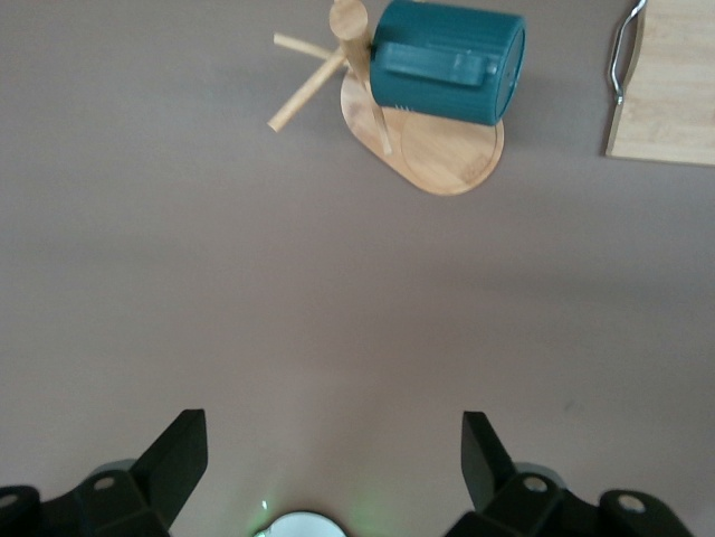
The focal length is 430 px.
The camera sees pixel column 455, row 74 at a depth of 28.8 cm.
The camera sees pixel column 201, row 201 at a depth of 59.8 cm.
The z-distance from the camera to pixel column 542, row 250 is 58.4 cm.
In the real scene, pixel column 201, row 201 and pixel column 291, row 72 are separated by 21.1 cm, point to point.
